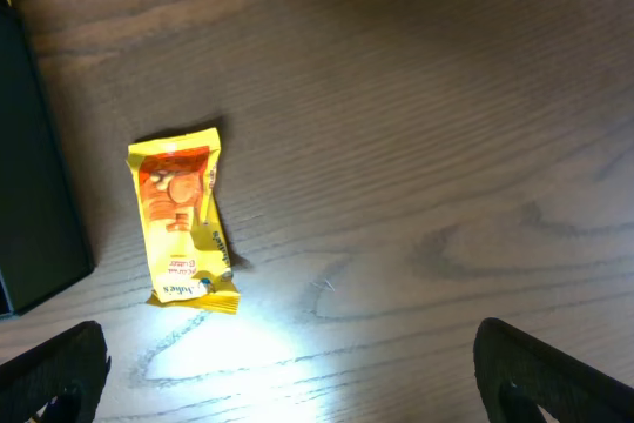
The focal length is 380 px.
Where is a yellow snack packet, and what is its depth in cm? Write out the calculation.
Position in the image: (172, 162)
Opposite edges: (171, 138), (193, 307)
Span in the image = √((193 - 171)² + (307 - 138)²) = 170 px
Real span ≈ 11.1 cm
Depth = focal length × real span / span in the image = 380 × 11.1 / 170 = 24.8 cm
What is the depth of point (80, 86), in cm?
25.8
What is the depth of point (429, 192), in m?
0.265
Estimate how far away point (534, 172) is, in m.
0.262
